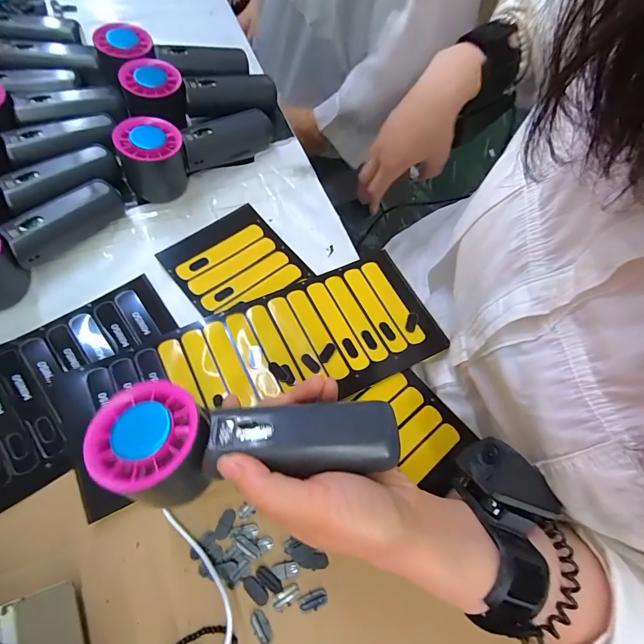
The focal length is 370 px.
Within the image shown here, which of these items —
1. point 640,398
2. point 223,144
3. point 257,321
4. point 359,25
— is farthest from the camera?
point 359,25

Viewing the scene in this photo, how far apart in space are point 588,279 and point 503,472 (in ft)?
0.361

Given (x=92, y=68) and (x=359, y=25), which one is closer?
(x=92, y=68)

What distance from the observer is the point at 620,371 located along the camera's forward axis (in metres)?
0.173

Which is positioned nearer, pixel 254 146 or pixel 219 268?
pixel 219 268

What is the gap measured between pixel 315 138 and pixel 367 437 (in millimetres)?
563

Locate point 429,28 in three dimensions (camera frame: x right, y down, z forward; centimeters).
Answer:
(11.9, -32.9, 43.8)

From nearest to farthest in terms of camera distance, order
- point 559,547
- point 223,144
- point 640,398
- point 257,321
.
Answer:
point 640,398 → point 559,547 → point 257,321 → point 223,144

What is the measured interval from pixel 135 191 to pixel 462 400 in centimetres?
35.7

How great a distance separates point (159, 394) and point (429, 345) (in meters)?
0.222

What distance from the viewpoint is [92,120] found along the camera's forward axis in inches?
14.75

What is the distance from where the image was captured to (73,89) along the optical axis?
1.243ft

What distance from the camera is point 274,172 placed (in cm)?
39.8

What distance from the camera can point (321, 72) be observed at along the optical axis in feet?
1.895

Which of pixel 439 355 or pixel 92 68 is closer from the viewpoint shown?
pixel 439 355

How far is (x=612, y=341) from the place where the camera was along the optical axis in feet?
0.577

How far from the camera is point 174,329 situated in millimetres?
301

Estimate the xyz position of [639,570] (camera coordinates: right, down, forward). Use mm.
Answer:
(179, 141, 207)

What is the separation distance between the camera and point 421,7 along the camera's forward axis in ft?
1.406

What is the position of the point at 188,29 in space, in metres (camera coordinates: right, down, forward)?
(-0.182, -0.392, 0.507)

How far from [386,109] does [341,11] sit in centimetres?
13.4

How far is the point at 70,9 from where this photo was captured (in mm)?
477
